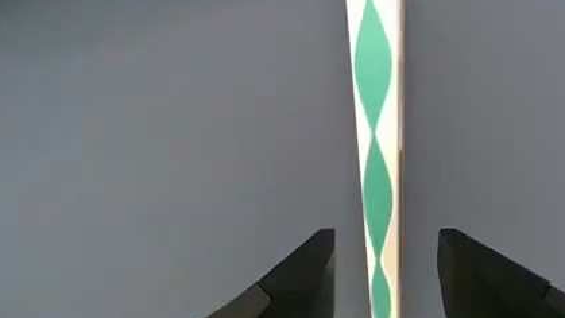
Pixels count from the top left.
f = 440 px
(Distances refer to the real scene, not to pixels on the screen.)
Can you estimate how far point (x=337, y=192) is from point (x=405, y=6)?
roughly 5.4 cm

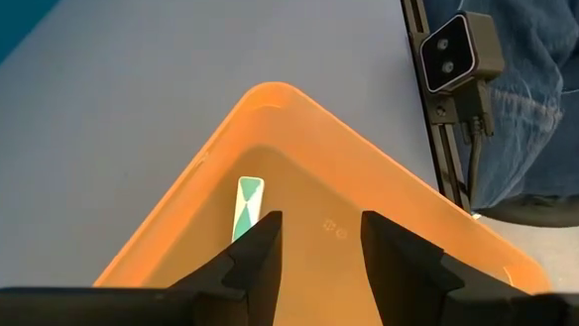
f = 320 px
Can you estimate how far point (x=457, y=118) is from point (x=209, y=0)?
roughly 20.3 cm

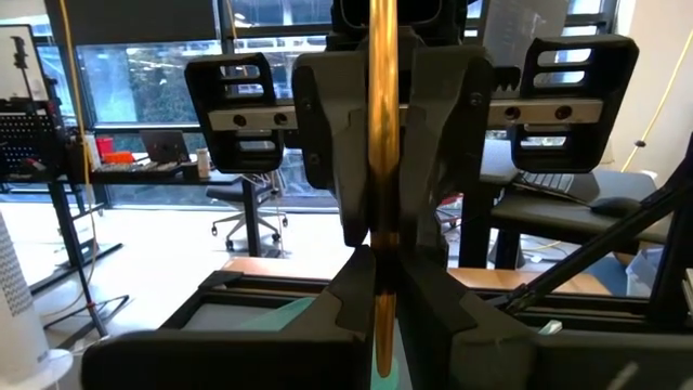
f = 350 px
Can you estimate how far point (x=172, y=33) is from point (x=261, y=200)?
roughly 186.3 cm

